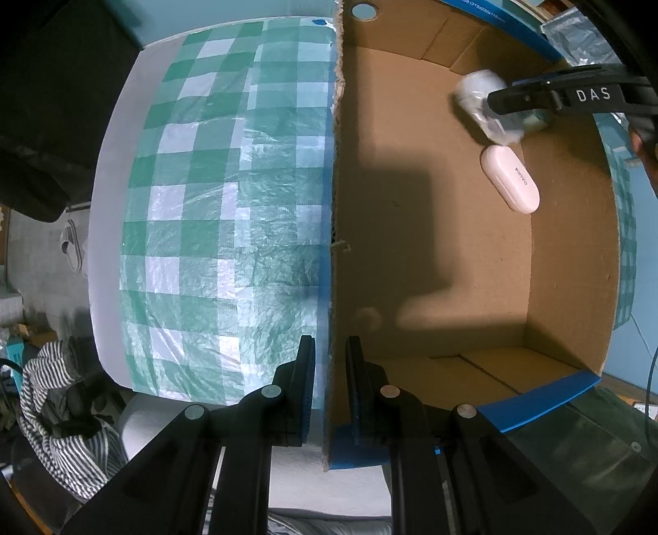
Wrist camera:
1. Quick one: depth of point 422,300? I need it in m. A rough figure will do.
~0.19 meters.
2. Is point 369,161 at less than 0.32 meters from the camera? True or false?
True.
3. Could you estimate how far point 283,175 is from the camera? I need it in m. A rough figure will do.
~0.17 meters.
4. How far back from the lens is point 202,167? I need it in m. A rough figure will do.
~0.17 meters.
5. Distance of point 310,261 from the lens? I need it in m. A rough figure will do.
~0.18 meters.
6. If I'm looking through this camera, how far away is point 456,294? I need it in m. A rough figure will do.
~0.19 meters.
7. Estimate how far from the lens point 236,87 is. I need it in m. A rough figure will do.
~0.16 meters.
